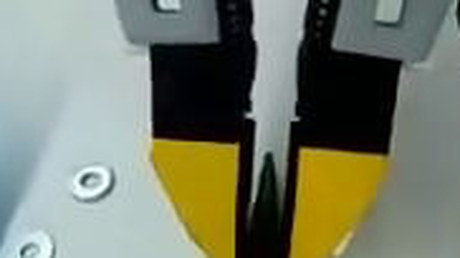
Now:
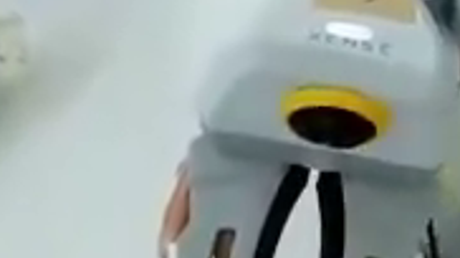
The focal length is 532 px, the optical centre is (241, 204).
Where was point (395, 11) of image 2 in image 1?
out of view
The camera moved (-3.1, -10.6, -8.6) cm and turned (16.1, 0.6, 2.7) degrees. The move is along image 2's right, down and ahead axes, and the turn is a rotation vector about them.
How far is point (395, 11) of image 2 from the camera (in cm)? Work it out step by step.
Same point in image 1: out of view, so can't triangulate
Depth by eye ~ 11.6 cm
